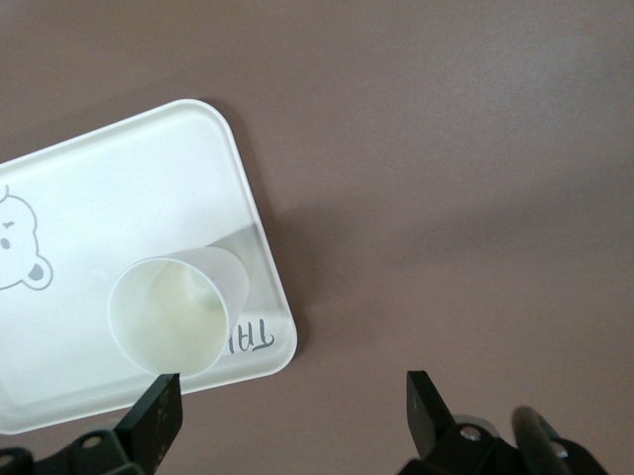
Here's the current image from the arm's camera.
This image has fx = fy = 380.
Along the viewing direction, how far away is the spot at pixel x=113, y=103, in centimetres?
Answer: 29.0
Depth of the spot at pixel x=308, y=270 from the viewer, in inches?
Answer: 11.8
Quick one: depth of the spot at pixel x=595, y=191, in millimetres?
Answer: 270
